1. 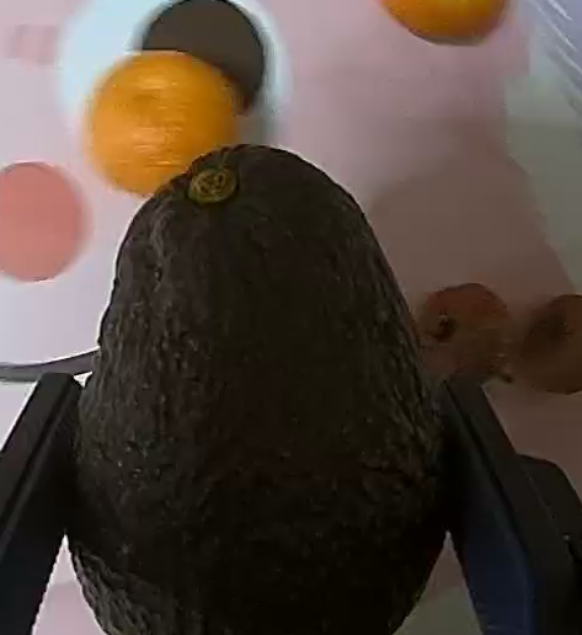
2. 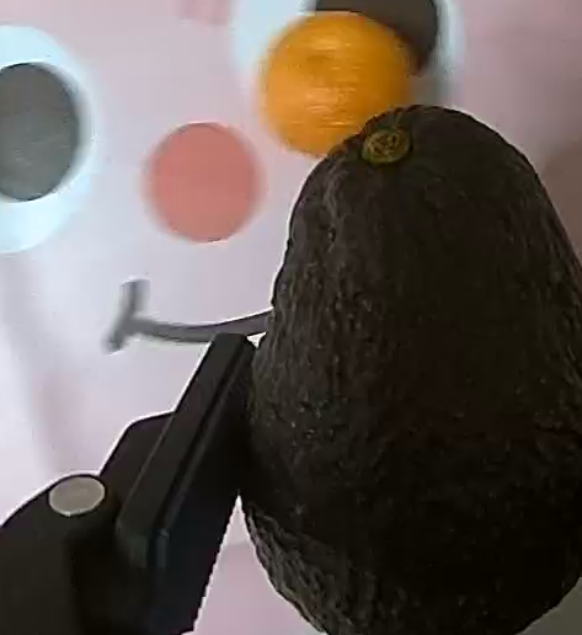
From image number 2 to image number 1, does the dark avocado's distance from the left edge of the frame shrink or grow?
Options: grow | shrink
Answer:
shrink
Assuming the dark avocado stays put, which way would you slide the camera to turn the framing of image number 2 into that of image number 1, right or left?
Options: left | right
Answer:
right
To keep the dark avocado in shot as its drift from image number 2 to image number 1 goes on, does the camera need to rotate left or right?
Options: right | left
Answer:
left
